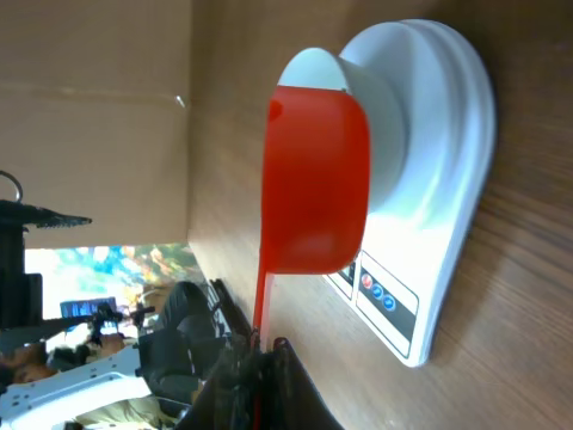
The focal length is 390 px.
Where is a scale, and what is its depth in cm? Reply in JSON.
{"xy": [408, 67], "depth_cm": 22.4}
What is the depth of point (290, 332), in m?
0.493
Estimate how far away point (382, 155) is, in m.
0.217
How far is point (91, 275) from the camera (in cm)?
264.2
